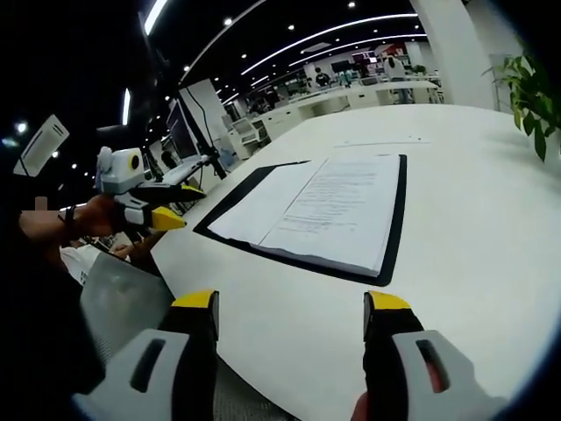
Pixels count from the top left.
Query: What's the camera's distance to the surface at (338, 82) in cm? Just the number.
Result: 445.1
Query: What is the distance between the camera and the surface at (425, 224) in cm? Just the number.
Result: 20.1
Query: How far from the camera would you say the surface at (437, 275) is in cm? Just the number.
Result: 14.4
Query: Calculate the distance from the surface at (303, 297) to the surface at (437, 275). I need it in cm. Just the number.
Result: 15.9
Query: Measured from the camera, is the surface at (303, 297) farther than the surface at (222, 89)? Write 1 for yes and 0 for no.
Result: 0
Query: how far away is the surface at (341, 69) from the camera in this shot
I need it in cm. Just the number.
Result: 413.2
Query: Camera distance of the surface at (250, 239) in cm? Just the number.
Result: 31.9
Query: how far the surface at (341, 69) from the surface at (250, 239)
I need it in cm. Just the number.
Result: 605.7
